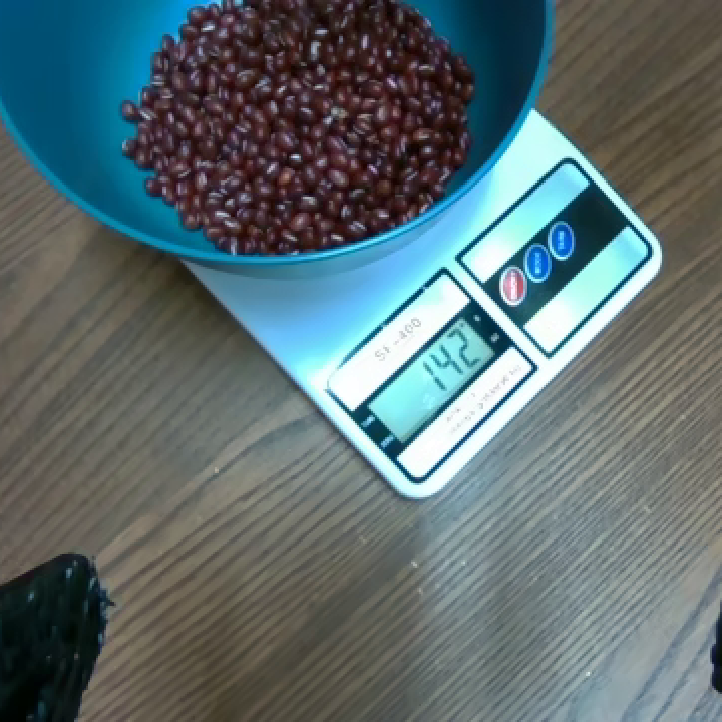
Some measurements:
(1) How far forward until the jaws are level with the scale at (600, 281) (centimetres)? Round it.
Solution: 19 cm from the fingertips.
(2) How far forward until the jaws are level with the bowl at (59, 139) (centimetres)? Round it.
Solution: 14 cm from the fingertips.
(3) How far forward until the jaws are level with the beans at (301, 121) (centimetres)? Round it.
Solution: 18 cm from the fingertips.
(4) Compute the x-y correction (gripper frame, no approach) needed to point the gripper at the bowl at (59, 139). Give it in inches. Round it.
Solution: The sideways and vertical offset from the gripper's axis to the bowl at (59, 139) is 4 in to the left and 2 in up.
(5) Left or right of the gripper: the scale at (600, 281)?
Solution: Right, as far as I can tell.
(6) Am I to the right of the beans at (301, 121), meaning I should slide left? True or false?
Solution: True
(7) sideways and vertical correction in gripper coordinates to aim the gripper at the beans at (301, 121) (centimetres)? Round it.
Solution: Shift 4 cm to the left and 5 cm up.
